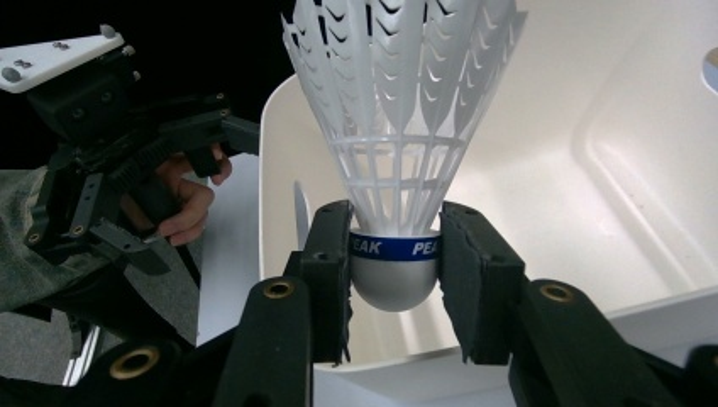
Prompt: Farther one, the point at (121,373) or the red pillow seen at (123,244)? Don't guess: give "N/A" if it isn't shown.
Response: N/A

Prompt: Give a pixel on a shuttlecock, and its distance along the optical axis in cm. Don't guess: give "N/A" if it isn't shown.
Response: (398,128), 7.3cm

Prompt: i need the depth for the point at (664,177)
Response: Around 26.4cm.

